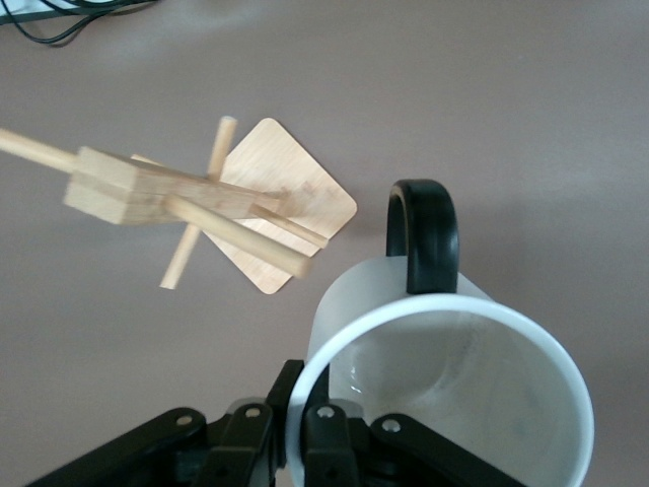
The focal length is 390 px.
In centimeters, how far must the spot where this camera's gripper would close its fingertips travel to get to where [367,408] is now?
5.3

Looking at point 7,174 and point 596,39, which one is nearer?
point 596,39

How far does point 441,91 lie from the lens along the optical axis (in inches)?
18.61

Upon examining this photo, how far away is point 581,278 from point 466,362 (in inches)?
15.10

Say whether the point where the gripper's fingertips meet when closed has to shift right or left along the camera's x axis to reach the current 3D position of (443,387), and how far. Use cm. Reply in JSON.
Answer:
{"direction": "right", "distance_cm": 6.7}

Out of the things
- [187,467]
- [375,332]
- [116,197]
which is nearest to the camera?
[187,467]

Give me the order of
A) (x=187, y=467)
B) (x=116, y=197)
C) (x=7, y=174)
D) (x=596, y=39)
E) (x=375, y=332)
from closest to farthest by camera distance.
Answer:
(x=187, y=467) → (x=116, y=197) → (x=375, y=332) → (x=596, y=39) → (x=7, y=174)

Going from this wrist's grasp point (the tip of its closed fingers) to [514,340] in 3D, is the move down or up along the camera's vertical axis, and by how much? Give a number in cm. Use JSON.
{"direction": "up", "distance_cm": 2.6}

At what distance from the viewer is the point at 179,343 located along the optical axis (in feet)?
1.694

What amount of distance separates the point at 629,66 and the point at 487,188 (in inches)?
8.39

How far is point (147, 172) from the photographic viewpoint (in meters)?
0.164

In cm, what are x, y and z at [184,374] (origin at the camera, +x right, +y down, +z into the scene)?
(-19.1, 16.9, 51.9)

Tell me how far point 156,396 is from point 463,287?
515 mm

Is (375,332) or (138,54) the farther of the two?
(138,54)

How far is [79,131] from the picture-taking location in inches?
19.76

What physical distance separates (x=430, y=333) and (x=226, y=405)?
0.411 metres

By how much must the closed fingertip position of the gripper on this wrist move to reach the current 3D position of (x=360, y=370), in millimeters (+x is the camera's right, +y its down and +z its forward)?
(27, 1, 38)

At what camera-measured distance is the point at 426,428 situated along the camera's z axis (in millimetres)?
109

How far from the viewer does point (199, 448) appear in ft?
0.351

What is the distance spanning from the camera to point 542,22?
46.0 centimetres

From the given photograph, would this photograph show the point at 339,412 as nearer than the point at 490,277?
Yes

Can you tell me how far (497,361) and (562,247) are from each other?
379 mm

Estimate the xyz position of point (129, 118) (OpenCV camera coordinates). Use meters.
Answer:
(-0.253, -0.165, 0.497)

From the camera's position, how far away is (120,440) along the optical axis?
0.103m

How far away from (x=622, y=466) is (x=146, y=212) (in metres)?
0.628

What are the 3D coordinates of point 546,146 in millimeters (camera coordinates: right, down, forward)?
(263, -122, 471)

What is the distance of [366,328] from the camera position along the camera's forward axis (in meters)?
0.116
